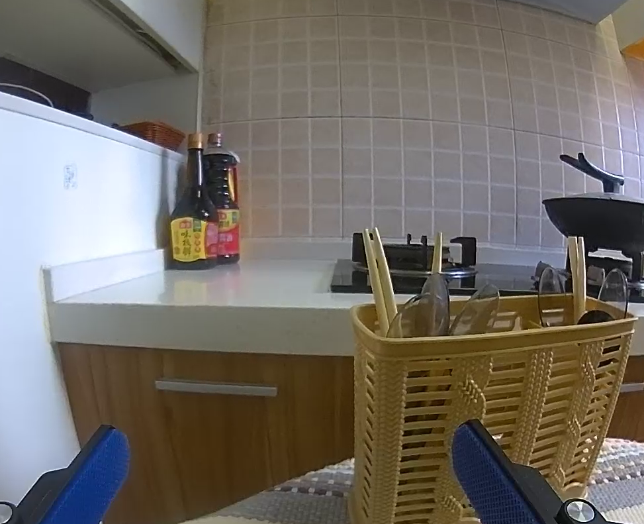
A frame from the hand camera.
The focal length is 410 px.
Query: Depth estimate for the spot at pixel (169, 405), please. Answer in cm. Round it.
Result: 43 cm
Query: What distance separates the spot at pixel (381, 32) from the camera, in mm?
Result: 940 mm
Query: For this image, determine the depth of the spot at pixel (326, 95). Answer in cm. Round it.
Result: 96 cm
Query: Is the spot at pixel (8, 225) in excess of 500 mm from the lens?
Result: no
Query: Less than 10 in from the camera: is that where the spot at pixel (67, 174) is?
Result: no
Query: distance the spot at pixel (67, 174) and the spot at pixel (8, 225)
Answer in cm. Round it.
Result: 14 cm
